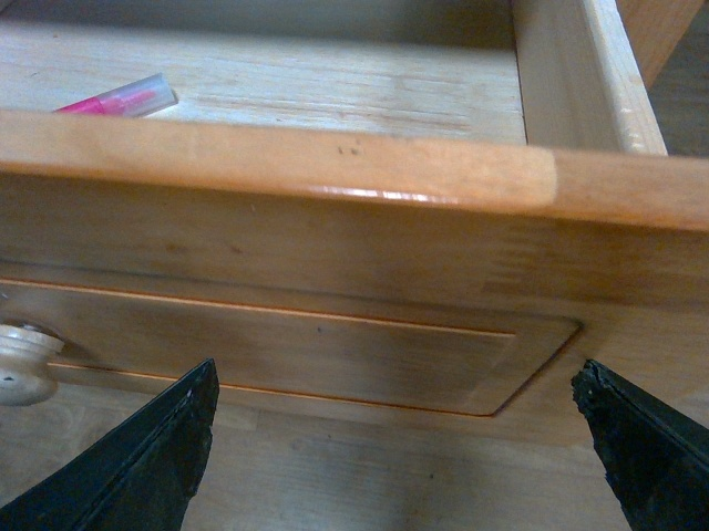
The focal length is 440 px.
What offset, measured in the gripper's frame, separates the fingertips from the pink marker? 5.2 inches left, then 1.3 inches up, then 6.4 inches forward
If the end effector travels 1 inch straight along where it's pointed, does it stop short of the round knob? no
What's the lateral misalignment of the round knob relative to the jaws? 3.9 inches left
